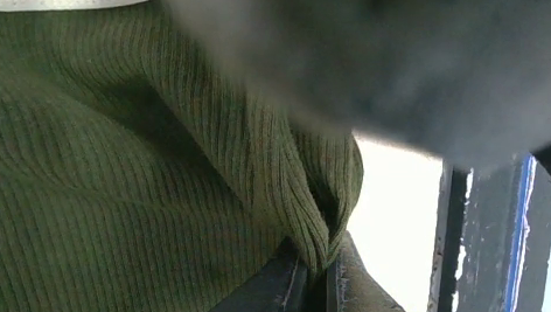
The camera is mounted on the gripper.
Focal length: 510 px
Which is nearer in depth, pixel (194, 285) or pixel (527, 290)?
Pixel (194, 285).
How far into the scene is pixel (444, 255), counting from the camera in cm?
26.2cm.
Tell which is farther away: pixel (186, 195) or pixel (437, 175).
Pixel (437, 175).
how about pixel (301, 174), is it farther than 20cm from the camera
Nope.
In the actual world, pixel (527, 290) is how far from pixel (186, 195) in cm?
26.8cm.
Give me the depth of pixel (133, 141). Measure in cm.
14.0cm.
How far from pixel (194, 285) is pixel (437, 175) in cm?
14.6cm.
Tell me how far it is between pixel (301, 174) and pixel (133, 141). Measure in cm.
4.7cm.
